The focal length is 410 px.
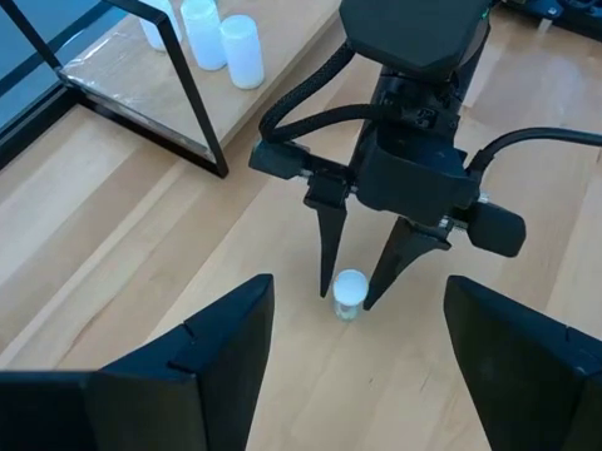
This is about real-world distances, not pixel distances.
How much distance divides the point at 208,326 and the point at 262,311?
0.074ft

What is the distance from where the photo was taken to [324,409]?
313 millimetres

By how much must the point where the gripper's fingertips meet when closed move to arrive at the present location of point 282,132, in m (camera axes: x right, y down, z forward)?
(-0.027, -0.077, 0.142)

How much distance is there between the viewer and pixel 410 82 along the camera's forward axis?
9.45 inches

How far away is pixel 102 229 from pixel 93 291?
0.199 feet

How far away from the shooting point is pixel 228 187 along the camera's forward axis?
40.9 centimetres

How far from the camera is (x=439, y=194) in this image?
0.204 m

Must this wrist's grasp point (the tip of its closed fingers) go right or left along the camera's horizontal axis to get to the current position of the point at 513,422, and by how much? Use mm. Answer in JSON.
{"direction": "right", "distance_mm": 23}

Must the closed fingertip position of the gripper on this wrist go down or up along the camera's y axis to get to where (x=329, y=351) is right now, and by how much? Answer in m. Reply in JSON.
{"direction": "down", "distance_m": 0.084}

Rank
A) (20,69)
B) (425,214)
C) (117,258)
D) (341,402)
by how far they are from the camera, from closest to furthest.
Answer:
(425,214) → (341,402) → (117,258) → (20,69)

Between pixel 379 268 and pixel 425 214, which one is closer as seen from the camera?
pixel 425 214

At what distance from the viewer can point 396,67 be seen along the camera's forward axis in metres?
0.188

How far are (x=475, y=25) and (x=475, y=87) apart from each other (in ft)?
1.060

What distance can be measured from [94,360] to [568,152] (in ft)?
1.634

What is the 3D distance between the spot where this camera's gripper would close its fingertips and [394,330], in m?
0.248

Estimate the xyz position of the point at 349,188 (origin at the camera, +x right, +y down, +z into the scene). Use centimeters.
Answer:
(3.3, -2.5, 27.1)

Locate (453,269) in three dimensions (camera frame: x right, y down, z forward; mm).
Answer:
(139, 40, 361)

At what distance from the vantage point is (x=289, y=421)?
0.311 metres

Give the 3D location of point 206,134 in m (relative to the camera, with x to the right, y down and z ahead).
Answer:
(-0.080, -0.078, 0.352)

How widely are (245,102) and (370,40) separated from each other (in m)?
0.239

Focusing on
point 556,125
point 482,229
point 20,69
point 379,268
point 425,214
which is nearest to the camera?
point 425,214

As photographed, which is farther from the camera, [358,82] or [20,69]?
[20,69]

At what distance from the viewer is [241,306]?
3.41 inches

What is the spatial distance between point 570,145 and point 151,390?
492 millimetres

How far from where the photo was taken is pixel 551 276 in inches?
13.95

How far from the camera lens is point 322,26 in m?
0.452

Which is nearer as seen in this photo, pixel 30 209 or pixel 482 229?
pixel 482 229
